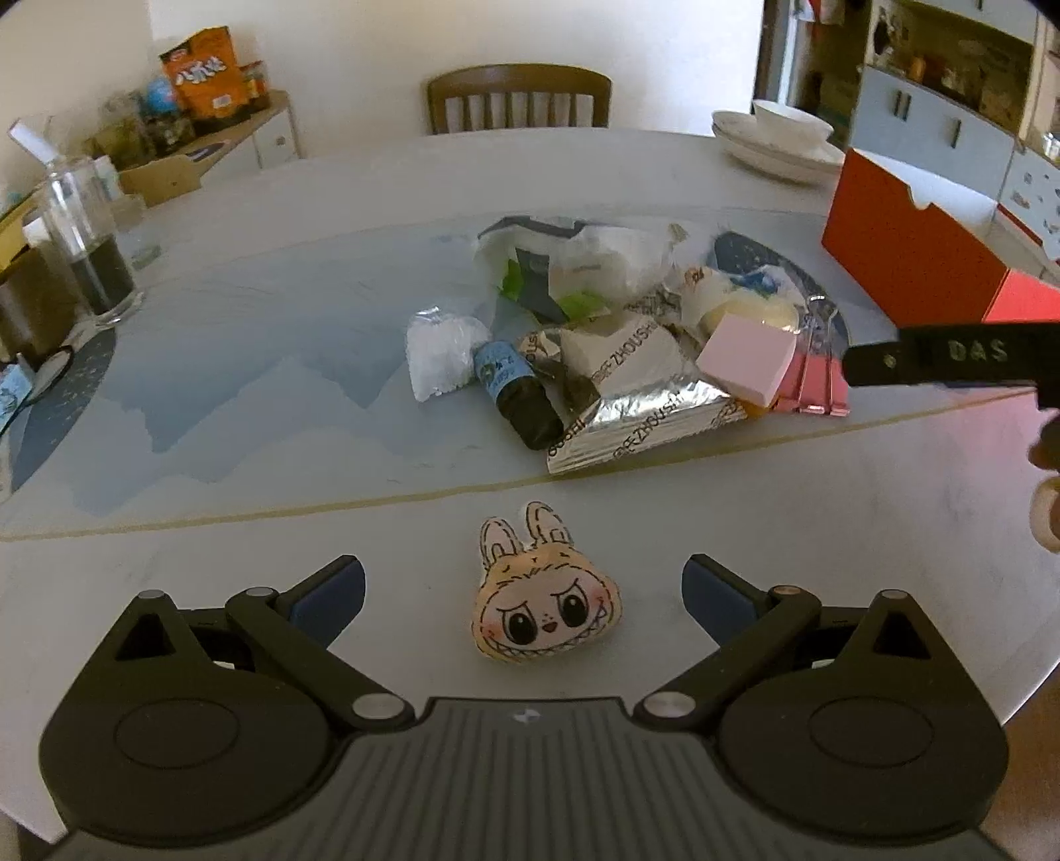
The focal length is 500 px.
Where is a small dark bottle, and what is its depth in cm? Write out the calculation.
Location: (521, 399)
Edges: (497, 408), (539, 382)
Span in the image = sqrt((539 - 497)^2 + (408 - 382)^2) = 49 px
Actual span ≈ 2.4 cm
Depth = focal length * actual span / span in the image = 500 * 2.4 / 49 = 24.5 cm
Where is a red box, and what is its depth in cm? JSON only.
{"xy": [914, 258], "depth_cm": 28.1}
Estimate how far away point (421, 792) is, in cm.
4.4
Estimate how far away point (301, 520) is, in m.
0.218
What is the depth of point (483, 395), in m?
0.267
